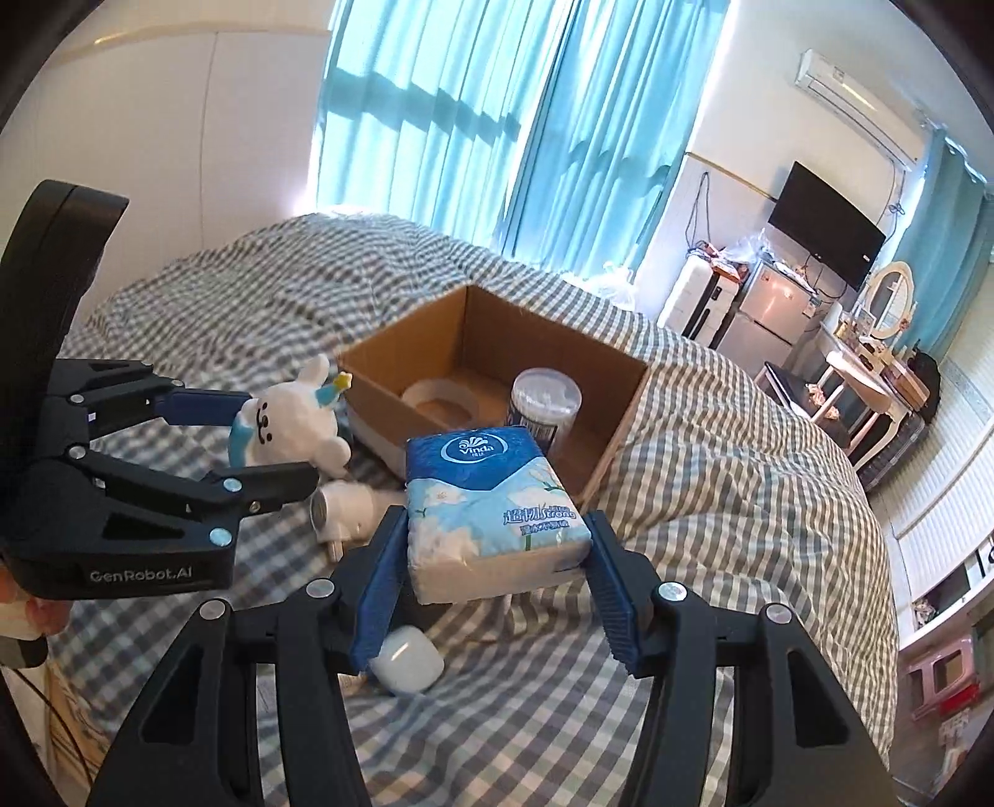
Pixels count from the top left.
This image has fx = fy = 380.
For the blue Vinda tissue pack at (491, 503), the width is 5.1 centimeters.
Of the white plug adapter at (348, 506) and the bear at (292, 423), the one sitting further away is the white plug adapter.
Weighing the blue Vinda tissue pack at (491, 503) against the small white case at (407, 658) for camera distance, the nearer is the blue Vinda tissue pack.
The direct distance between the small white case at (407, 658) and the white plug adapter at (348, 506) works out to 11.7 centimeters.
